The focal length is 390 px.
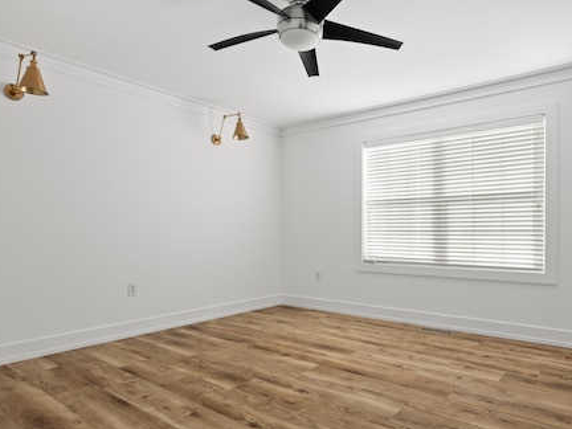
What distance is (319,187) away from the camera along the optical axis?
5.01 metres

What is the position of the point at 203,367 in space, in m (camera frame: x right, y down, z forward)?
(-0.59, 1.13, 2.94)

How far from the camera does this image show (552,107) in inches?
126

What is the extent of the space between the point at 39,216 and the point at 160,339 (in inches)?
56.7

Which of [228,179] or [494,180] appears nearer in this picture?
[494,180]

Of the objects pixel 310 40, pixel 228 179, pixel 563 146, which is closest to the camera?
pixel 310 40

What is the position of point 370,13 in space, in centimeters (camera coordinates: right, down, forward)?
(56, -131, 256)

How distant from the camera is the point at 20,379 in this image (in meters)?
2.86

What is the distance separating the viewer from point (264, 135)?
17.3 ft

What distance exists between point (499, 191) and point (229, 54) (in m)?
2.72

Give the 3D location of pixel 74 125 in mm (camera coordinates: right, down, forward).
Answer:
(-1784, -761, 3696)

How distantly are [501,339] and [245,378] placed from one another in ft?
7.70

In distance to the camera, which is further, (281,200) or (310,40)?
(281,200)

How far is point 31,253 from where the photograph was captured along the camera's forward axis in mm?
3407

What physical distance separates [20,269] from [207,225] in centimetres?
175

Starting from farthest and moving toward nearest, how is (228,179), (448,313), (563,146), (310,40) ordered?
(228,179), (448,313), (563,146), (310,40)

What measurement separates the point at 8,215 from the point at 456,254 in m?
3.91

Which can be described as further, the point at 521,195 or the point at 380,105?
the point at 380,105

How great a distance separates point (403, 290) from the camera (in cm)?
416

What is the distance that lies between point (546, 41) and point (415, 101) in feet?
4.97

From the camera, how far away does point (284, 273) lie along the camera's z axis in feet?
17.7

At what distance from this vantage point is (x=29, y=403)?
96.5 inches

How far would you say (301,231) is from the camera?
17.0 ft
